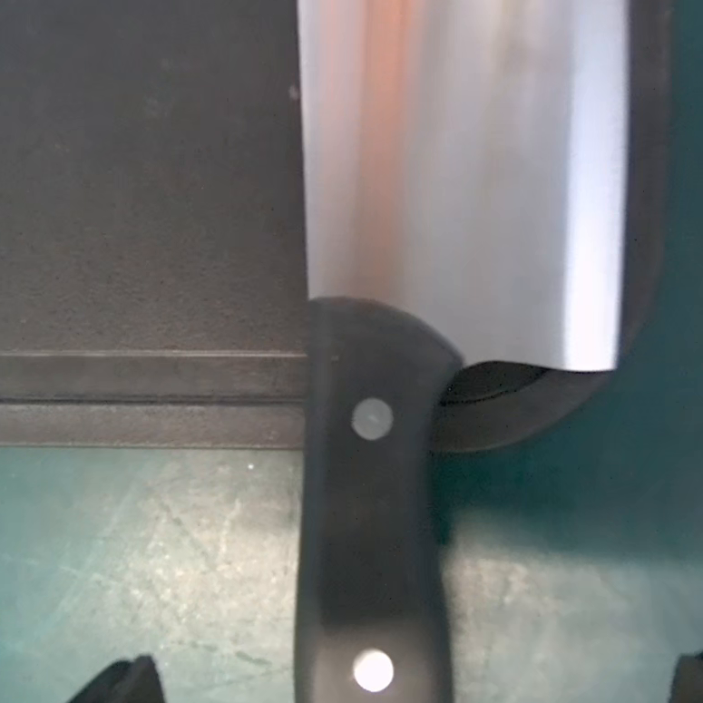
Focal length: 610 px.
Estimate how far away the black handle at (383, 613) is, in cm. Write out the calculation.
Physical span: about 2.8 cm
Opposite edges: (297, 615), (445, 612)
Span in pixels = sqrt((445 - 297)^2 + (615 - 612)^2) = 148 px
Distance from the camera = focal length * physical span / span in pixels = 610 * 2.8 / 148 = 11.5 cm
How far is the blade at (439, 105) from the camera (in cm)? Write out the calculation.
Physical span: about 6.9 cm
Opposite edges: (302, 105), (627, 105)
Span in pixels = 627 - 302 = 325 px
Distance from the camera = focal length * physical span / span in pixels = 610 * 6.9 / 325 = 13.0 cm
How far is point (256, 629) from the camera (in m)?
0.146
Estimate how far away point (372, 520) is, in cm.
11.8
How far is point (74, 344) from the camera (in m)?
0.141
